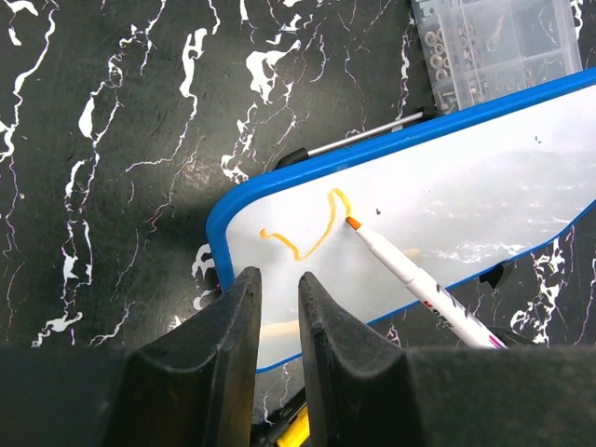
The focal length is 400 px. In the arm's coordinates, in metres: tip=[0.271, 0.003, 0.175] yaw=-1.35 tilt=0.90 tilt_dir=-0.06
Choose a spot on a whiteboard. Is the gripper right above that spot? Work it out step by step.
Whiteboard: at (470, 197)
Going straight down, the gripper lands at: (267, 271)
Error right in the picture ≈ 0.095 m
Error up in the picture ≈ 0.031 m
Picture right, in the arm's axes = (cos(yaw), sin(yaw)) = (cos(-1.35), sin(-1.35)) = (0.219, -0.976)
Picture up, in the arm's axes = (-sin(yaw), cos(yaw)) = (0.976, 0.219)
Move = error right · picture right + error up · picture up = 0.095 · (0.219, -0.976) + 0.031 · (0.976, 0.219) = (0.051, -0.086) m
Target = tip + move = (0.271, 0.003) + (0.051, -0.086) = (0.322, -0.083) m
Distance to move = √(0.051² + (-0.086)²) = 0.100 m
Lined up (within 0.02 m)? 0.100 ≥ 0.02, so no
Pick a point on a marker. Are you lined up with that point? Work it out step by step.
Marker: at (429, 292)
Going straight down, the gripper lands at: (267, 271)
Error right in the picture ≈ 0.057 m
Error up in the picture ≈ -0.008 m
Picture right, in the arm's axes = (cos(yaw), sin(yaw)) = (cos(-1.35), sin(-1.35)) = (0.219, -0.976)
Picture up, in the arm's axes = (-sin(yaw), cos(yaw)) = (0.976, 0.219)
Move = error right · picture right + error up · picture up = 0.057 · (0.219, -0.976) + (-0.008) · (0.976, 0.219) = (0.005, -0.057) m
Target = tip + move = (0.271, 0.003) + (0.005, -0.057) = (0.276, -0.054) m
Distance to move = √(0.005² + (-0.057)²) = 0.057 m
Lined up (within 0.02 m)? 0.057 ≥ 0.02, so no
